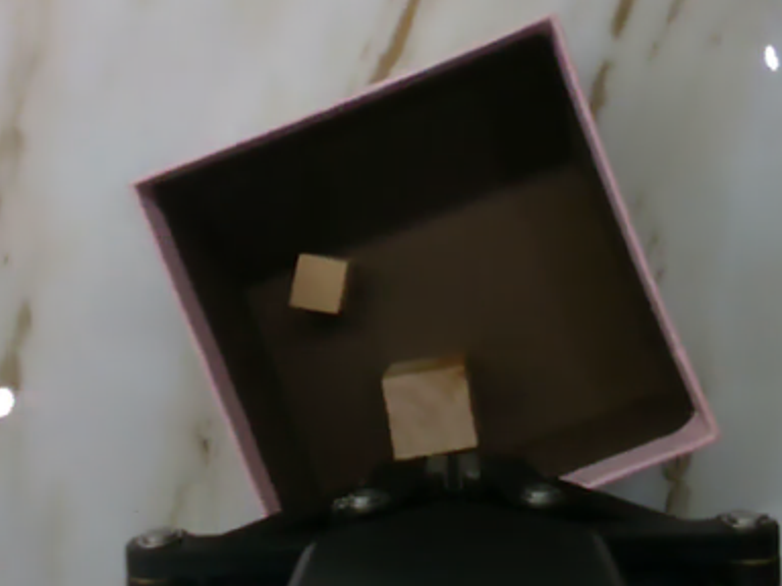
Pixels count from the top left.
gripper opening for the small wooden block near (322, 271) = 19 mm
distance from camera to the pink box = 358 mm
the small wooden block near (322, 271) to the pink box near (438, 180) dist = 58 mm
